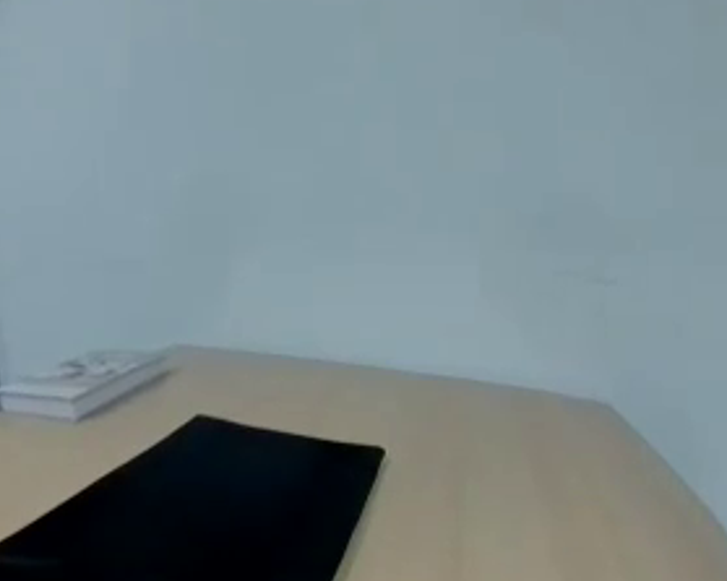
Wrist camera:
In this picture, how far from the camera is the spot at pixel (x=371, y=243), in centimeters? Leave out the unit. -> 83.3
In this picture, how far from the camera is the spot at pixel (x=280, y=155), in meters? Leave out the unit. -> 0.873
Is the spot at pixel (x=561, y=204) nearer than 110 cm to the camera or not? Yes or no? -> yes
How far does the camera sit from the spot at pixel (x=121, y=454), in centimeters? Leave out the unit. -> 35.0
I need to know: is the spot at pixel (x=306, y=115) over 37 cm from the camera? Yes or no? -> yes
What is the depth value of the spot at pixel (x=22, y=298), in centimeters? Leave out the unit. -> 112.0
